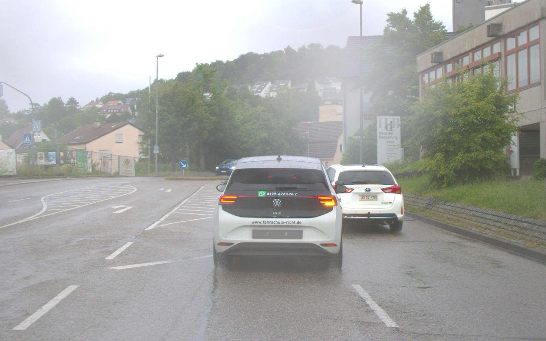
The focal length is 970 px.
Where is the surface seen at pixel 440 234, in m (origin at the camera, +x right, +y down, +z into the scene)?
(3.50, 1.39, 20.21)

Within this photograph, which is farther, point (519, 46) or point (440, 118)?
point (519, 46)

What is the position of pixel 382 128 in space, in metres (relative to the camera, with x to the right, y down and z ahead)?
(6.60, -2.30, 58.07)

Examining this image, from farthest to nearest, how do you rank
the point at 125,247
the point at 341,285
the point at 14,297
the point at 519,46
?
the point at 519,46, the point at 125,247, the point at 341,285, the point at 14,297

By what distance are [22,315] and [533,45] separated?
1308 inches

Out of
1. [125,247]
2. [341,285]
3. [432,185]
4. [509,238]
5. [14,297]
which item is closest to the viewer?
[14,297]

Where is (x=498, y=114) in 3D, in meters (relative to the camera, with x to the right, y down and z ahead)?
(6.40, -1.47, 27.43)

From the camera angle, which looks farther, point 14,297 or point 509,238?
point 509,238

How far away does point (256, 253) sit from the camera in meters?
12.4

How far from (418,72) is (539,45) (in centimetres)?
1598

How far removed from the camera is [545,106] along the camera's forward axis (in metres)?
38.0

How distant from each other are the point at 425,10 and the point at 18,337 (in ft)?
169

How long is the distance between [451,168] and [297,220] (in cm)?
1616

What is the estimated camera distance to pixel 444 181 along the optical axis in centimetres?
2834

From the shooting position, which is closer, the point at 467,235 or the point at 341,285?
the point at 341,285

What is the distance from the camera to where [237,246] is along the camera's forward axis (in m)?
12.4

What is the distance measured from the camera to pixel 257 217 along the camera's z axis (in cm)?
1254

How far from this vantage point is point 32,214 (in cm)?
2582

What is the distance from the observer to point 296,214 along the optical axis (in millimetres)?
12368

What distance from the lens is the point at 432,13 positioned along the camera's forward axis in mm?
57042

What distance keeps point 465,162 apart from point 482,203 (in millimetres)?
5478

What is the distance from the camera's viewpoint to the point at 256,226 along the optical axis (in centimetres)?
1236

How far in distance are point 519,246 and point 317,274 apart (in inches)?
221
